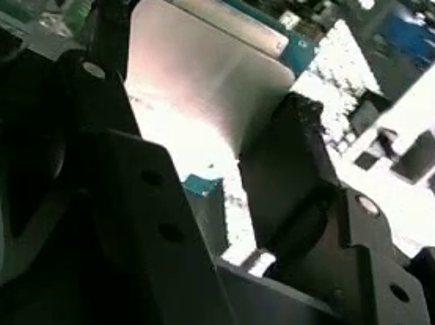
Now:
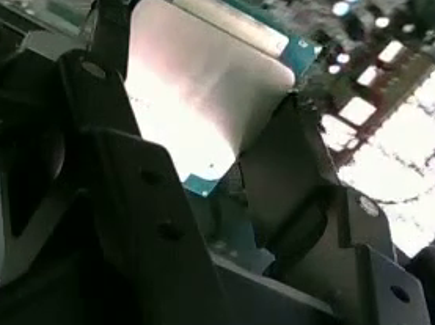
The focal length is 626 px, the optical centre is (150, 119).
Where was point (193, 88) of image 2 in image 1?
moved
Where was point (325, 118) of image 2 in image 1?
hidden
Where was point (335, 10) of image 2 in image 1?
out of view
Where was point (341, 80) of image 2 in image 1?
hidden
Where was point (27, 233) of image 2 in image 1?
on the gripper
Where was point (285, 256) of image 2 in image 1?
on the gripper
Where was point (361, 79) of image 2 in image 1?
hidden
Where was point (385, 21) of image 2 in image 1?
out of view
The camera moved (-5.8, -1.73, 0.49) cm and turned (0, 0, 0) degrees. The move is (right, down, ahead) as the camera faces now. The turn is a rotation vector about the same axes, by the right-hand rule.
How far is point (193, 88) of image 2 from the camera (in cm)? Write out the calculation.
In image 1: it moved, so can't triangulate
Depth ≈ 14.9 cm
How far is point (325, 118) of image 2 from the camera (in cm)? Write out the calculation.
In image 1: hidden, so can't triangulate
Depth ≈ 35.5 cm
